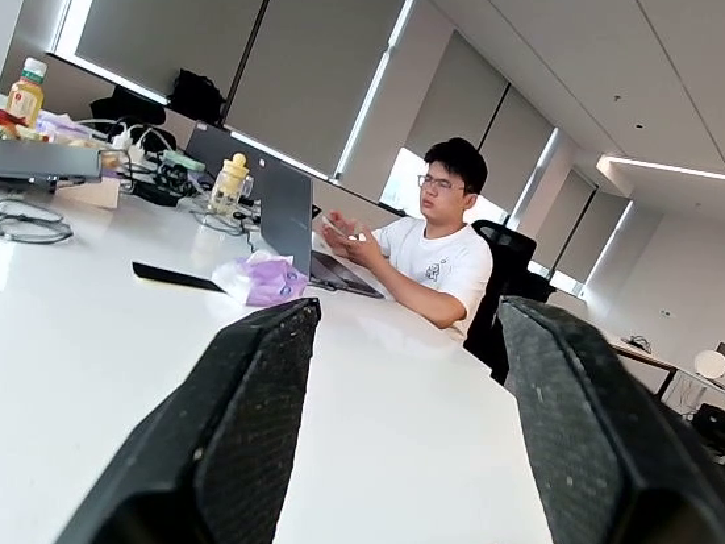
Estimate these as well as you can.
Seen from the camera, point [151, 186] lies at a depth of 107 centimeters.
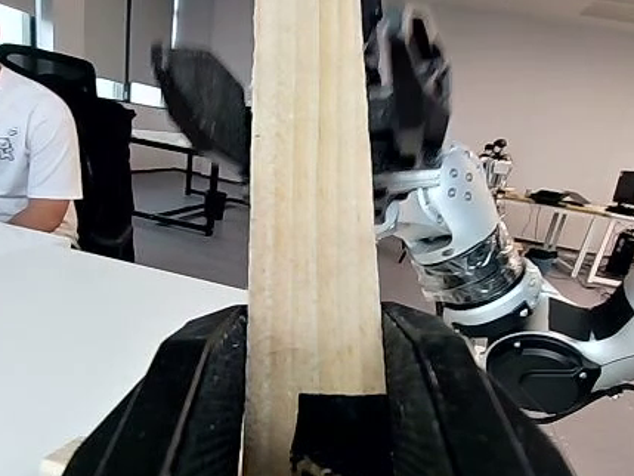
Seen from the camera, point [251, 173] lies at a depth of 11 centimeters.
